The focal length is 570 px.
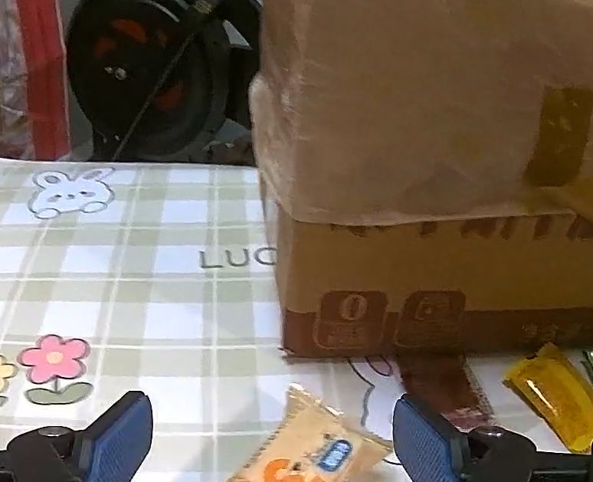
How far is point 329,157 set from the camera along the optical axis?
0.809ft

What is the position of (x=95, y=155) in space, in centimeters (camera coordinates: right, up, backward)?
(-54.3, 23.7, -147.3)

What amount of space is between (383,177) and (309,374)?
0.413 ft

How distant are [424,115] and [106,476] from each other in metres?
0.19

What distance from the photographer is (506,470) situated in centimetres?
8.5

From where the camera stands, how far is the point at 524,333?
32.6 cm

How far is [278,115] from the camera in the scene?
0.936 ft

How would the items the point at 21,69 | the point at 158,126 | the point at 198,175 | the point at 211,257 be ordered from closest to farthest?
the point at 211,257 → the point at 198,175 → the point at 21,69 → the point at 158,126

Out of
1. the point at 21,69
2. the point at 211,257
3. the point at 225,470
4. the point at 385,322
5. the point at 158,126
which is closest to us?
the point at 225,470

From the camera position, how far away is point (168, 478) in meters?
0.25

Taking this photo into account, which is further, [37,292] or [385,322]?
[37,292]

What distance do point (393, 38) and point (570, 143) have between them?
4.04 inches

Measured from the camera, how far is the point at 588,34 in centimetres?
21.6

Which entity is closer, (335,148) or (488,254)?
(335,148)

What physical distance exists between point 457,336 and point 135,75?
3.840 feet

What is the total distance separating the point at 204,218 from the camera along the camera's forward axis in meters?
0.44

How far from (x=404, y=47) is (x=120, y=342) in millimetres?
228

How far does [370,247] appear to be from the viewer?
10.91 inches

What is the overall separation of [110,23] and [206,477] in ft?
4.05

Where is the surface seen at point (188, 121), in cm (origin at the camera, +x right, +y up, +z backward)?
(-25.8, 28.8, -133.4)

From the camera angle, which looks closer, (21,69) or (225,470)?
(225,470)

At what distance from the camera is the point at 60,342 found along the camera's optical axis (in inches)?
12.56

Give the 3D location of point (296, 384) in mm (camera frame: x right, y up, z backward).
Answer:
(0, -79, -310)
